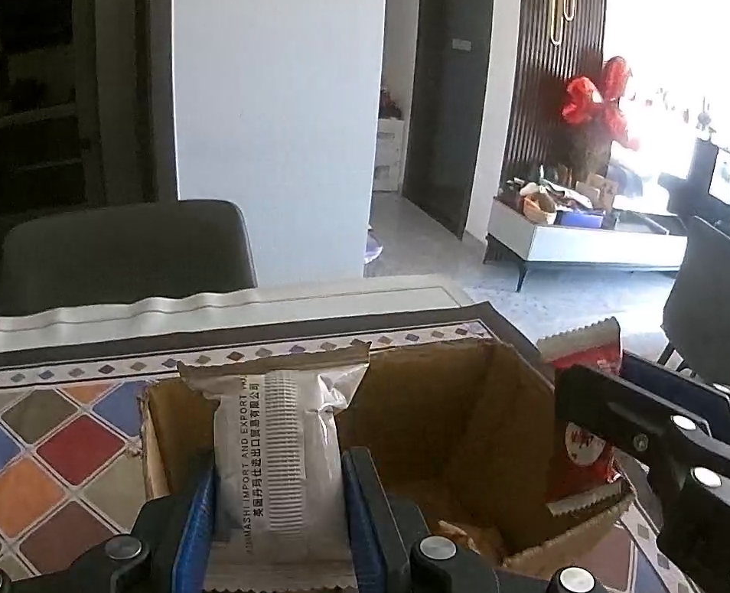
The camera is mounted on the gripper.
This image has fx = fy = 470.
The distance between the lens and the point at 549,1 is 2023 mm.
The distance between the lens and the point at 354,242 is 1554 mm.
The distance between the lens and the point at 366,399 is 287 mm.
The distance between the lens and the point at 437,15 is 3024 mm.
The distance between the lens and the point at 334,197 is 1446 mm.
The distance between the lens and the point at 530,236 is 2269 mm.
